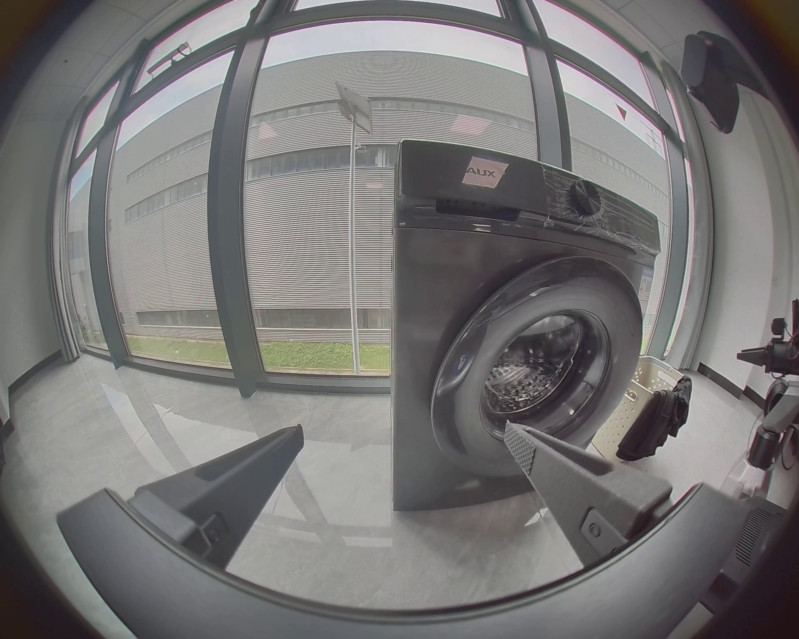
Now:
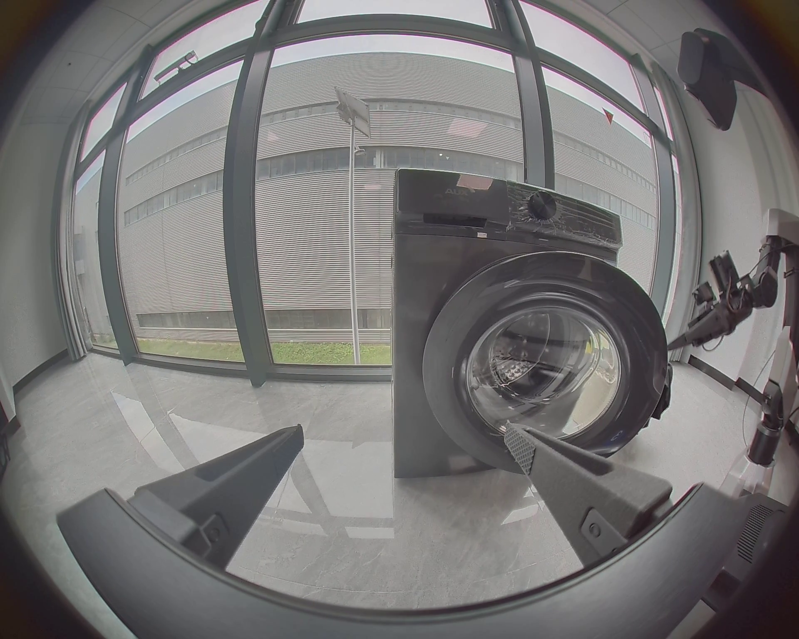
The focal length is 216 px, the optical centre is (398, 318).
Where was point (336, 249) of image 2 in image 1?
[335, 248]
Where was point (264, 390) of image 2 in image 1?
[254, 402]
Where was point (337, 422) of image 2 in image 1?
[330, 441]
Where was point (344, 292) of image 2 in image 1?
[343, 291]
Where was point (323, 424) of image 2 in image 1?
[316, 443]
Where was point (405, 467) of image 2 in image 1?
[406, 495]
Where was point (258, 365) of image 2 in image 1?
[246, 374]
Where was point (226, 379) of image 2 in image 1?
[215, 387]
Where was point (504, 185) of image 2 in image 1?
[540, 169]
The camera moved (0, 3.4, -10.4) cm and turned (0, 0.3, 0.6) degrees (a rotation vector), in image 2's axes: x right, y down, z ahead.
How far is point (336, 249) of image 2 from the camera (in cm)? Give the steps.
Match in image 1: (335, 248)
Lens distortion: small
Without the rotation = (335, 248) rotated by (0, -0.3, -0.6) degrees = (333, 249)
Parallax in x = 333 - 336 = -3 px, too small to triangulate
Depth by eye ≈ 98.3 cm
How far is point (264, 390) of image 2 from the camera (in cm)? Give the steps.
Match in image 1: (254, 402)
Lens distortion: too large to triangulate
Depth by eye ≈ 100.4 cm
